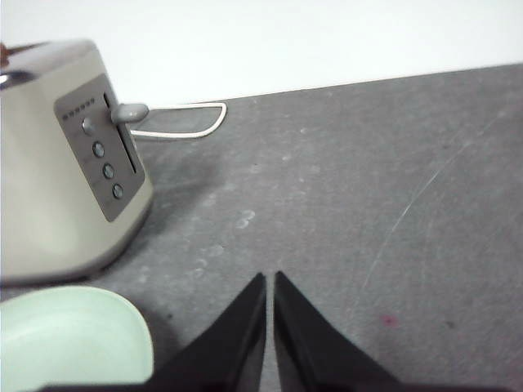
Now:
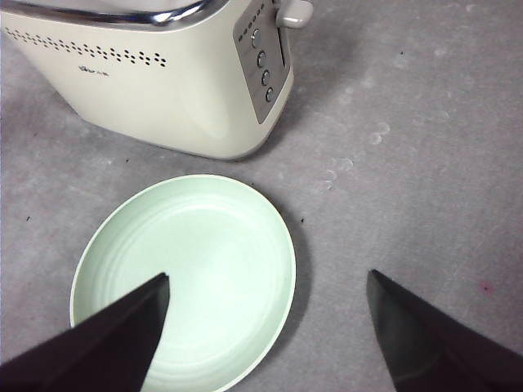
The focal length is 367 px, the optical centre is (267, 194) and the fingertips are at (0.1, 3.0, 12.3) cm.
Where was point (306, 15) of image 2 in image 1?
[139, 110]
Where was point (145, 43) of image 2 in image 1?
out of view
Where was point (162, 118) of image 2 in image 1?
out of view
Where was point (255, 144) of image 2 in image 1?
[107, 248]
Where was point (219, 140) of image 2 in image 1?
[59, 251]
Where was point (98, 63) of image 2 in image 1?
out of view
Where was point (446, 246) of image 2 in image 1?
[333, 293]
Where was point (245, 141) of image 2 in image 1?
[92, 244]
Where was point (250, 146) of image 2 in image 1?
[100, 250]
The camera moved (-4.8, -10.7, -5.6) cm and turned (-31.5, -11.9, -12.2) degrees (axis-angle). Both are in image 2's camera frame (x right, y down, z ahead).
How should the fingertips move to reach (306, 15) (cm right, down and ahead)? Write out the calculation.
Same point in image 1: (139, 110)
Lens distortion: small
With the camera's turn undone = (139, 110) rotated by (31.5, 11.9, 12.2) degrees = (243, -180)
Disparity in y = -180 - 15 = -195 px
Pixels from centre = -180 - 194 = -374 px
Depth = (focal length · move down - pixels from centre · move ahead) / disparity = (367 · (-10.7) - (-374) · (-5.6)) / (-195) = (-3926.9 - 2094.4) / (-195) = -6021.3 / (-195) = 30.9 cm
Right of the camera = (x - centre x) · depth / focal length = (306 - 267) · 30.9 / 367 = 3.3 cm
Down from the camera = (y - centre y) · depth / focal length = (15 - 194) · 30.9 / 367 = -15.1 cm
From the fingertips = (right, down, depth) - fingertips = (3.3, -15.1, 30.9) - (0.1, 3.0, 12.3) = (3.2, -18.1, 18.6) cm
If I closed now, would that point be between the fingertips? no
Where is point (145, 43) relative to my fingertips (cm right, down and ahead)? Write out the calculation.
Same point in image 1: out of view, so can't triangulate
Estimated depth ≈ 26.3 cm
Right of the camera = (x - centre x) · depth / focal length = (145 - 267) · 26.3 / 367 = -8.7 cm
Down from the camera = (y - centre y) · depth / focal length = (43 - 194) · 26.3 / 367 = -10.8 cm
From the fingertips = (right, down, depth) - fingertips = (-8.7, -10.8, 26.3) - (0.1, 3.0, 12.3) = (-8.8, -13.8, 14.0) cm
If I closed now, would that point be between the fingertips? no
